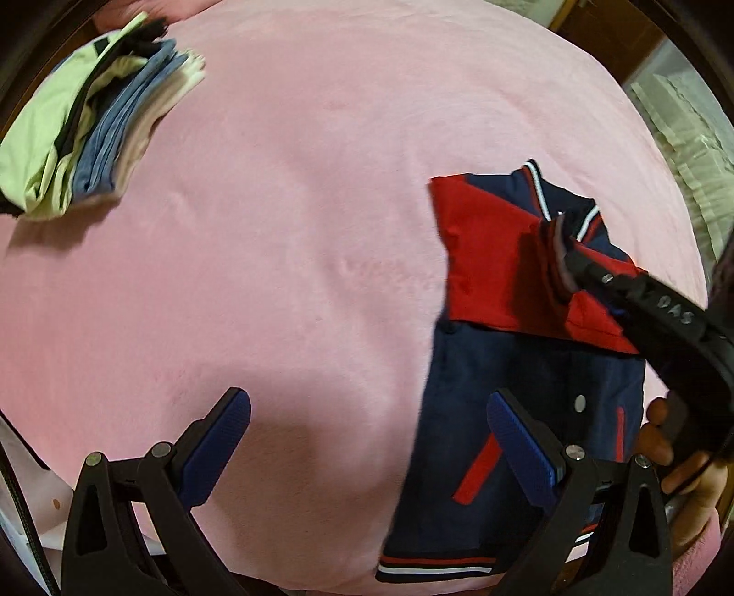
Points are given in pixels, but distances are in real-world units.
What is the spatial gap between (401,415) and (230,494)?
145 millimetres

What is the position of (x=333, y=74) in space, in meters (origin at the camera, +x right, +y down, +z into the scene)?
(-0.039, -0.305, 0.274)

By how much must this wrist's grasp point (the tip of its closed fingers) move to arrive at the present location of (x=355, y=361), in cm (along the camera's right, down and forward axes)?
(-0.5, 0.2, 7.4)

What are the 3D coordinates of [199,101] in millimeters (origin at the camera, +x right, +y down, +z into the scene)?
(-221, -282, 258)

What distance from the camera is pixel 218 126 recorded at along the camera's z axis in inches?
9.74

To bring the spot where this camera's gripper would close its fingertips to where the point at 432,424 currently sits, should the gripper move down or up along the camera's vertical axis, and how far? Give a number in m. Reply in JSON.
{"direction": "down", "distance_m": 0.048}

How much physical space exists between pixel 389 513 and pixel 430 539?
41mm

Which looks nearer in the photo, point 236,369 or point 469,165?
point 236,369

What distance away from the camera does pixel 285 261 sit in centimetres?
21.9

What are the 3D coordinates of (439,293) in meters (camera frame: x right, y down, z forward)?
(0.060, -0.013, 0.221)

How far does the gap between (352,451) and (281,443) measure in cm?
5.1

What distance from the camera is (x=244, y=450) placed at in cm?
17.5

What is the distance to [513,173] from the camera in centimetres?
25.1

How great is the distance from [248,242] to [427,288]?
15.2cm

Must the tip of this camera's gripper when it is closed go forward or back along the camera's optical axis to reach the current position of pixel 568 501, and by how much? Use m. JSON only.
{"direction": "back", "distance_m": 0.087}

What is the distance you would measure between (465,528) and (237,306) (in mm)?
251

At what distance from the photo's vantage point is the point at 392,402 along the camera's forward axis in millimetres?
196

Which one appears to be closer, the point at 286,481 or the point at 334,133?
the point at 286,481

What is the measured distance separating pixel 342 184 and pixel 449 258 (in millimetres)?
116

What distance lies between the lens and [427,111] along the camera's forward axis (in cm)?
27.5

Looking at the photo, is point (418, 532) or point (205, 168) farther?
point (205, 168)

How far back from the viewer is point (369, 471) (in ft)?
0.597

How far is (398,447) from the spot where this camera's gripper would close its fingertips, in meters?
0.090

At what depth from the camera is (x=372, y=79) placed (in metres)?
0.277

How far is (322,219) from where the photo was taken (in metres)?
0.230
